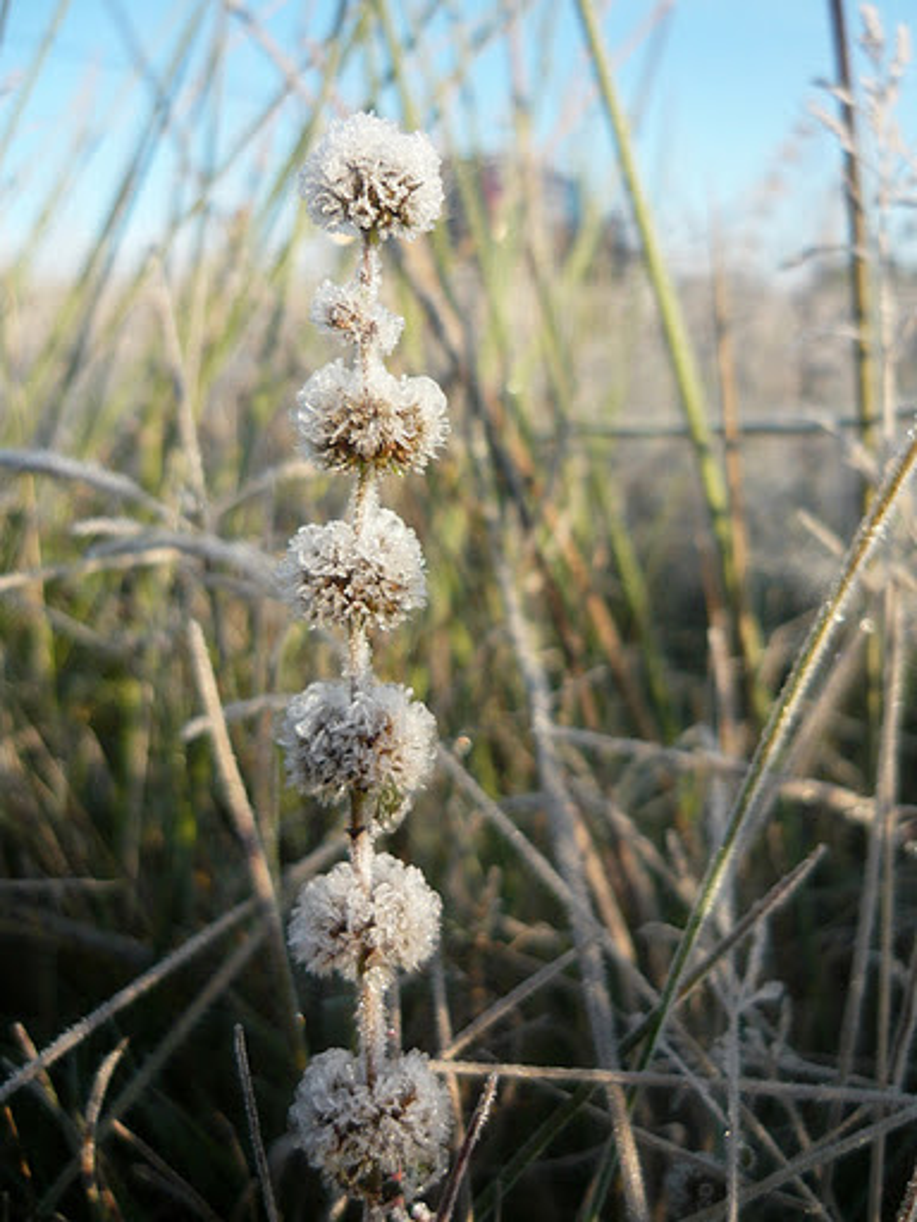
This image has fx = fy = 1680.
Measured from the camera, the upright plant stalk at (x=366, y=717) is twenty centimetres away.
